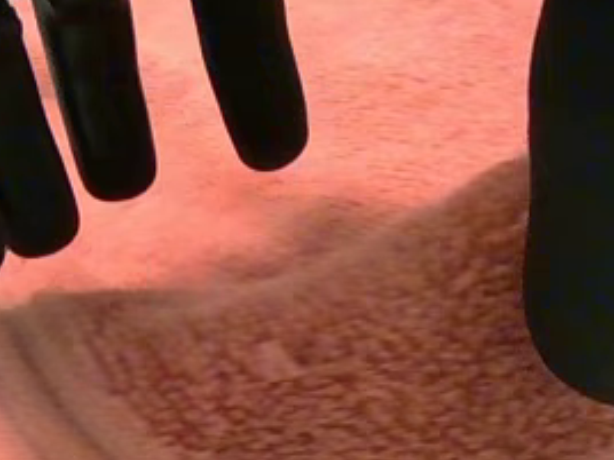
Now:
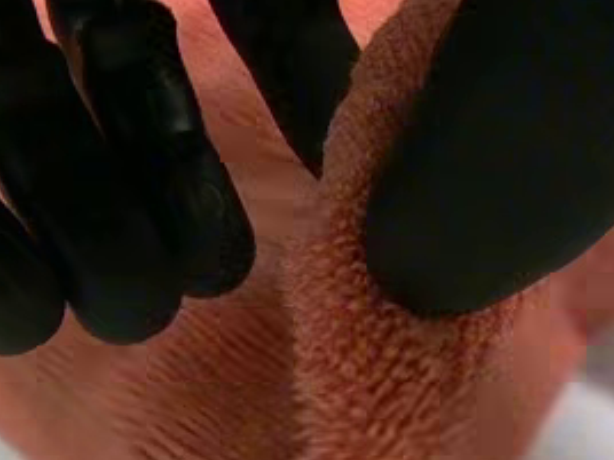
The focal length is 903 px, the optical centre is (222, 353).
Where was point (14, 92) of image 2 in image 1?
moved
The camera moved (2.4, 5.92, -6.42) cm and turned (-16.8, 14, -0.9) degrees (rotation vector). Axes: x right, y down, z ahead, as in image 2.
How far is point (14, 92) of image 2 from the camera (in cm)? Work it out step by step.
In image 1: it moved, so can't triangulate
Estimated depth ≈ 12.0 cm
